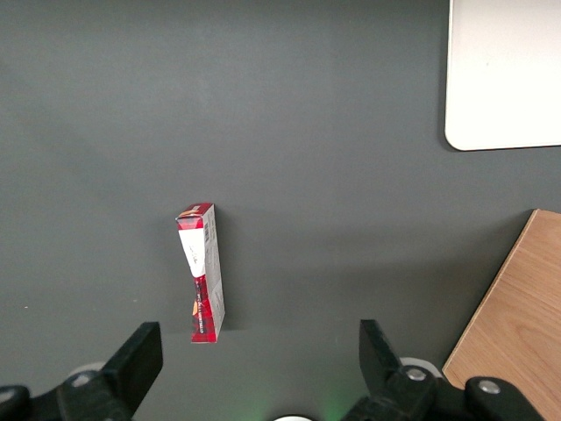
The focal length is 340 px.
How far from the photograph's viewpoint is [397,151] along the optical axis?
0.576 metres

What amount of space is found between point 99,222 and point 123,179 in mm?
93

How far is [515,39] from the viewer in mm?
532

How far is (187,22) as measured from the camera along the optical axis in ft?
1.767

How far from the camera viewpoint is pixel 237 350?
0.663 meters

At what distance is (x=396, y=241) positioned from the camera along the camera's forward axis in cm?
61.0

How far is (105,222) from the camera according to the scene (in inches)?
24.12

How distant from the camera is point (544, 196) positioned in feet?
1.930

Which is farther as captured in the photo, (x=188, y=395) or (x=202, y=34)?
(x=188, y=395)

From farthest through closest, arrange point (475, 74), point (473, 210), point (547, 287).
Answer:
point (473, 210) > point (475, 74) > point (547, 287)

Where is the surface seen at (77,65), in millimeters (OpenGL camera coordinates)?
(-338, 246, -555)

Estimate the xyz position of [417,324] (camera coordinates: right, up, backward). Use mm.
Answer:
(256, -207, -643)

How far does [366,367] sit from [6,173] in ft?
2.322

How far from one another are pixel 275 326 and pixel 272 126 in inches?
14.60

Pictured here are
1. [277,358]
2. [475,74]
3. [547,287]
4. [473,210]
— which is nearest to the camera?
[547,287]

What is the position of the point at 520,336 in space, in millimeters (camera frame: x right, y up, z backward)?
(362, -185, -515)

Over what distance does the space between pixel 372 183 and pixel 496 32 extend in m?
0.298

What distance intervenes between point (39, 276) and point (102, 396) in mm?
683

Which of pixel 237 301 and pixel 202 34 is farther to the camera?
pixel 237 301

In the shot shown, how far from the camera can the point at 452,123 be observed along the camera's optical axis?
0.560 meters

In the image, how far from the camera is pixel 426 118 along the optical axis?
56.4 cm

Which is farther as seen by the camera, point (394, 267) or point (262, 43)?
point (394, 267)

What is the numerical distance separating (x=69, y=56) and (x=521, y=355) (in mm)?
846
